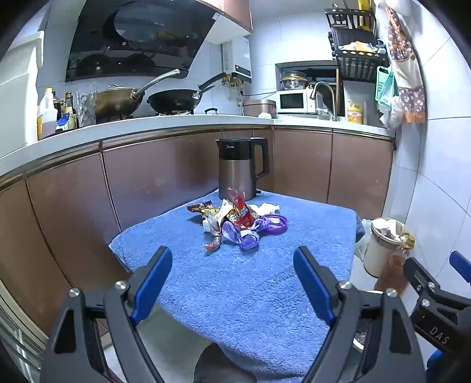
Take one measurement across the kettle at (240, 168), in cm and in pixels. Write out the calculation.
Real size ≈ 19.2 cm
Endpoints: (219, 170), (269, 167)
Apparent size = √((269 − 219)² + (170 − 167)²) = 50 px
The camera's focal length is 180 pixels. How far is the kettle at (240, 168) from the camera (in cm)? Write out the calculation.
Depth = focal length × real size / apparent size = 180 × 19.2 / 50 = 69.1 cm
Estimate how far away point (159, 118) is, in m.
0.53
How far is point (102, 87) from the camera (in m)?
0.70
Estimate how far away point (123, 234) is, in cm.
46.1
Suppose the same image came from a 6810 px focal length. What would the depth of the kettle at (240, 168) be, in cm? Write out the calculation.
Depth = focal length × real size / apparent size = 6810 × 19.2 / 50 = 2615.0 cm
